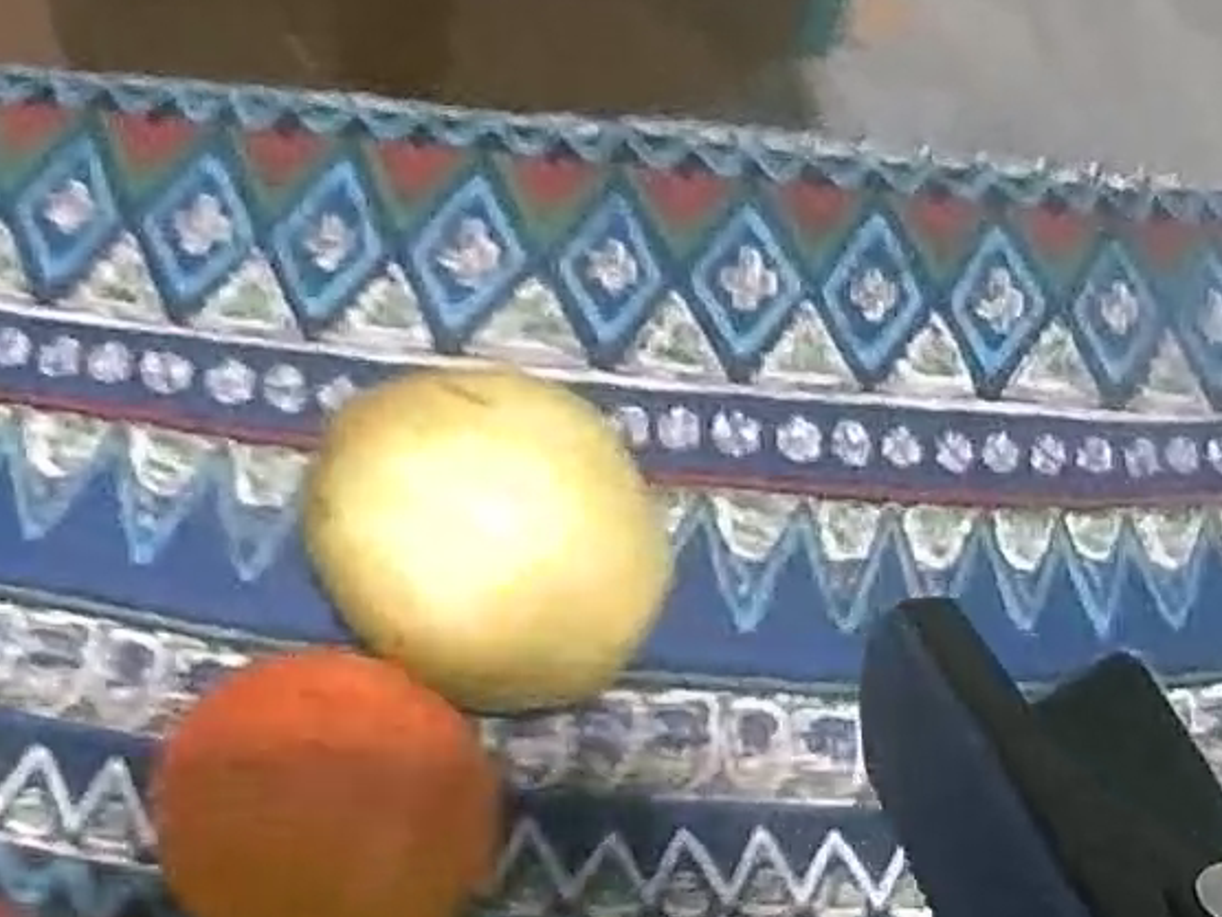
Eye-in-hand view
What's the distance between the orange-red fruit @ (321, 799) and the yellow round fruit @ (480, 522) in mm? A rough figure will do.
Somewhere around 62 millimetres.

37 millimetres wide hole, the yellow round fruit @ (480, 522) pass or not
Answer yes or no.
No.

